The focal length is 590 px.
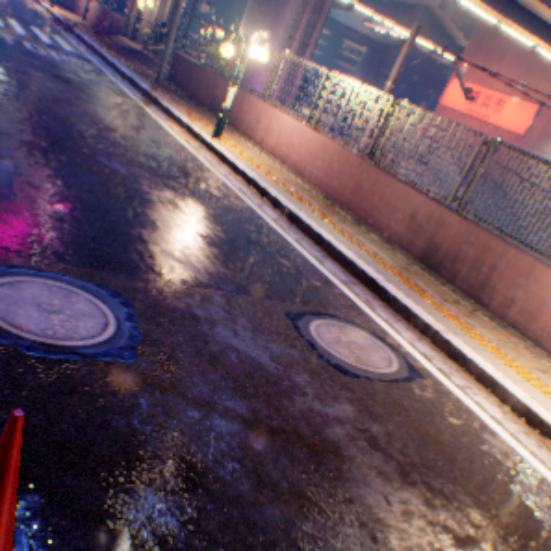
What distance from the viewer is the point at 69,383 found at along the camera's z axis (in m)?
3.83

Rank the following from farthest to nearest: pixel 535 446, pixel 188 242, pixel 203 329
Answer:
pixel 188 242 > pixel 535 446 > pixel 203 329

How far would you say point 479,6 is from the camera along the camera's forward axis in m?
23.4

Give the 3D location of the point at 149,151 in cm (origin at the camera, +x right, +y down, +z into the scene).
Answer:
(-237, -222, 1142)

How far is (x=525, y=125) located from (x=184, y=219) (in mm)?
28000

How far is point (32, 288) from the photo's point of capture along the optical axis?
4.82 meters

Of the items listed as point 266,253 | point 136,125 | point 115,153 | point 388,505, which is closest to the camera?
point 388,505

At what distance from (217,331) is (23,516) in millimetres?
2902

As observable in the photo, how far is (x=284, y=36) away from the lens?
19445 millimetres

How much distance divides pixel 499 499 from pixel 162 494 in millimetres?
2870

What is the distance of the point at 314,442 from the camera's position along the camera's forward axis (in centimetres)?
432

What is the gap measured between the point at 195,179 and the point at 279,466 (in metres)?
7.68

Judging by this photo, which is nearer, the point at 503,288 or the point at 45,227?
the point at 45,227

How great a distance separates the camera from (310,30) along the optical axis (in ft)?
64.8

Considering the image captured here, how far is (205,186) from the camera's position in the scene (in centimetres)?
1058

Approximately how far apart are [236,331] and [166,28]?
28790 mm

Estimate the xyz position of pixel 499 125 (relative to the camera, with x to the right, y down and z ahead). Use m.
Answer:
(11.76, -7.59, 33.01)

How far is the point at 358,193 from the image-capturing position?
12213 mm

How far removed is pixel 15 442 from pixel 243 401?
8.20ft

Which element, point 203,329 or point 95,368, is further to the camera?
point 203,329

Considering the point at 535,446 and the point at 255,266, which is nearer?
the point at 535,446

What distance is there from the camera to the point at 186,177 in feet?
35.0

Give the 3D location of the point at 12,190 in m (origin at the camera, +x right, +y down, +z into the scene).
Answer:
(-2.94, -0.90, 6.72)
